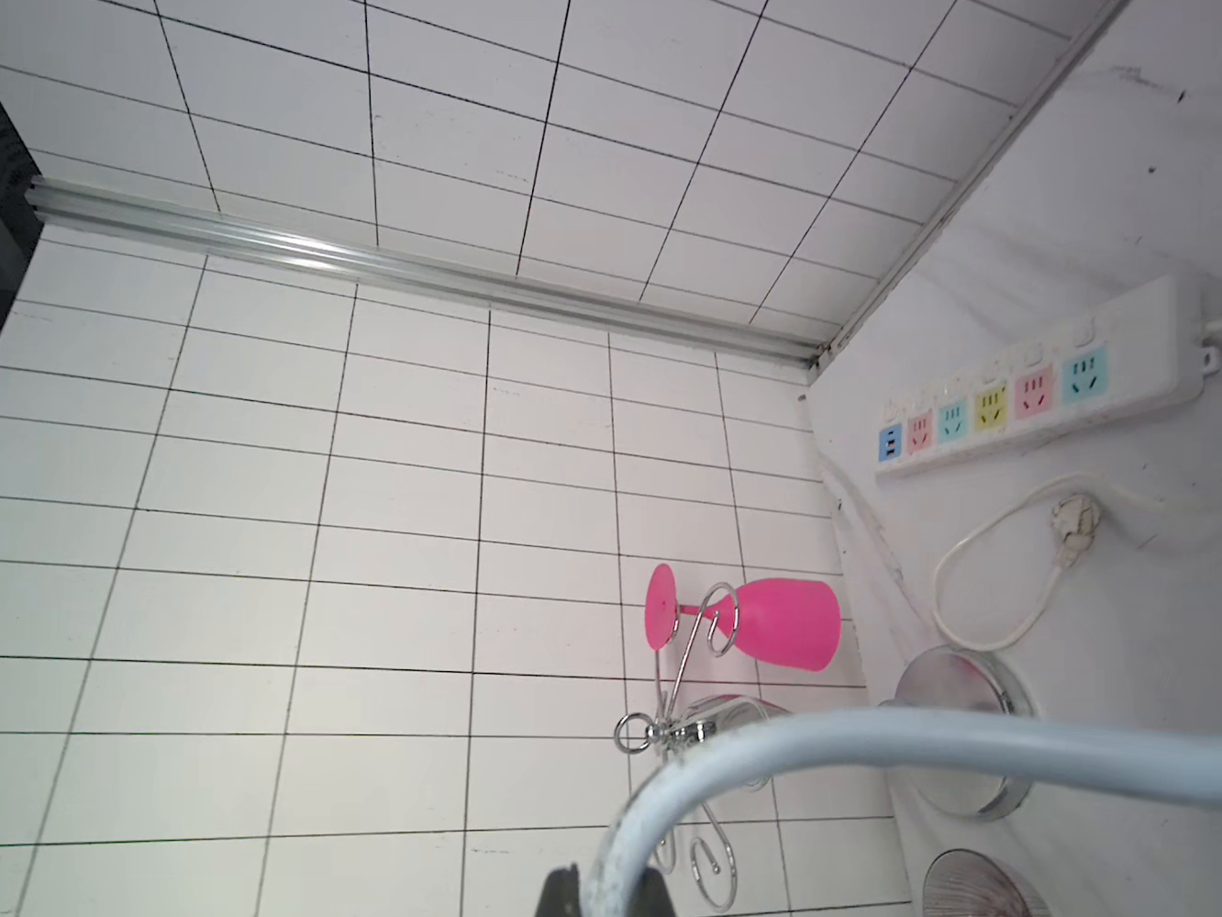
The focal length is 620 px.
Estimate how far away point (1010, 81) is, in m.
0.593
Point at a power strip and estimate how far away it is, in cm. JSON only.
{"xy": [1119, 363], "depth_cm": 44.0}
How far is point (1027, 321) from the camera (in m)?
0.542
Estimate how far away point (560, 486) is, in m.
0.708
